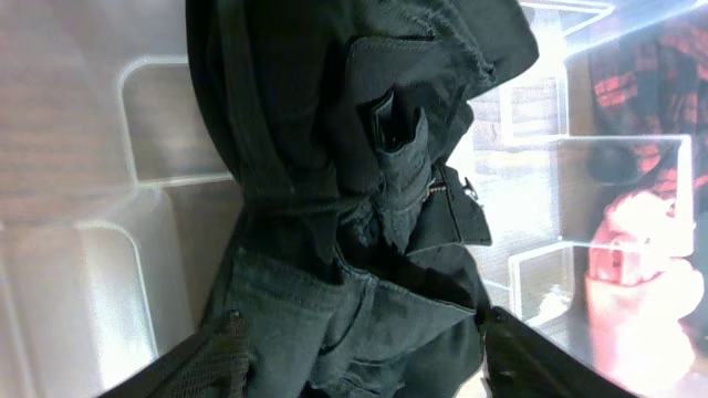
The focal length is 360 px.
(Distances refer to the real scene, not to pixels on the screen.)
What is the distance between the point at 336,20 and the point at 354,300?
120mm

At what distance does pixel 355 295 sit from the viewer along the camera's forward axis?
16.7 centimetres

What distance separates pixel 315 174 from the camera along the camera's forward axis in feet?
0.45

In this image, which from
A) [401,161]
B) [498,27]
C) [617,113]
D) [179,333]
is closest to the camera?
[401,161]

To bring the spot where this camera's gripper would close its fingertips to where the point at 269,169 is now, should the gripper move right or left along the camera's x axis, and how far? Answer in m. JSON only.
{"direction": "left", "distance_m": 0.031}

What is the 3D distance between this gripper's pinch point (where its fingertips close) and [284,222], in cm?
5.8

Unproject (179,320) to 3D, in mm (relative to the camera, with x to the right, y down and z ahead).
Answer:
(-106, 73, 215)

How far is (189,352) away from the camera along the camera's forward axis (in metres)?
0.07

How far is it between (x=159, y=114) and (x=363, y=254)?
0.453 feet

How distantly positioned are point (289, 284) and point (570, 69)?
12.89 inches

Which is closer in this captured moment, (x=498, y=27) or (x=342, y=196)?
(x=342, y=196)

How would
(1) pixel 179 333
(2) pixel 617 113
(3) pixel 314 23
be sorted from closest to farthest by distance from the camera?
1. (3) pixel 314 23
2. (1) pixel 179 333
3. (2) pixel 617 113

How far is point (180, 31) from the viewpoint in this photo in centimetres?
20.3

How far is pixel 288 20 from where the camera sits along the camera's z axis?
12.4 centimetres

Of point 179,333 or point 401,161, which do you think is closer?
point 401,161

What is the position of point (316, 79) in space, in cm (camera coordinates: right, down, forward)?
(-1.4, -4.4, 13.0)

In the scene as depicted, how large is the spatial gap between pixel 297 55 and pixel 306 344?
0.12 m

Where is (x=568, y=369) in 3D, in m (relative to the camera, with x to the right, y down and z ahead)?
(0.036, 0.029, 0.061)

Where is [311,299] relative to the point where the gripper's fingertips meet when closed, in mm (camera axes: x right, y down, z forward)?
(-17, 7, 51)

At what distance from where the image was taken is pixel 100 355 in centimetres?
19.9

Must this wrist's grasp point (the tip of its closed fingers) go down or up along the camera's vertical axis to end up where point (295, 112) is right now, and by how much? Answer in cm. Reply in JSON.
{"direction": "up", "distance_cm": 6.5}

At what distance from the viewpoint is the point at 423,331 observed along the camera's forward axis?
0.20 meters

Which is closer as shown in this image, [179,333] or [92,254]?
[92,254]

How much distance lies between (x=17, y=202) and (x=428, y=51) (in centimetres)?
21.8

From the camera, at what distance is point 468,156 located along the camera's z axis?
28.6 cm

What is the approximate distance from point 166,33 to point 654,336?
1.660 ft

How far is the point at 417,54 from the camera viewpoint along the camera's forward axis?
163mm
